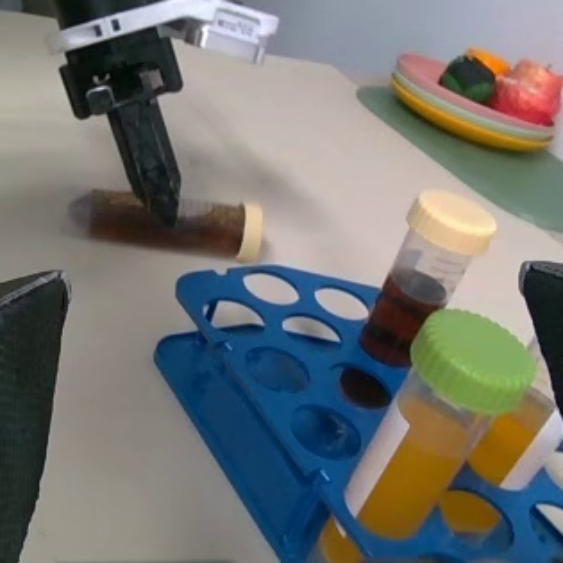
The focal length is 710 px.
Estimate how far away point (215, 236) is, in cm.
41.9
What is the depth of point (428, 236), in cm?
27.4
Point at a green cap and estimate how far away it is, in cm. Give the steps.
Pixel: (467, 356)
Edges: (420, 329), (523, 394)
Size in pixels = sqrt((523 - 420)**2 + (394 - 329)**2) = 122 px
Physical size ~ 3.2 cm
Depth = focal length * physical size / size in pixels = 710 * 3.2 / 122 = 18.6 cm
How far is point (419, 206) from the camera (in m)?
0.28
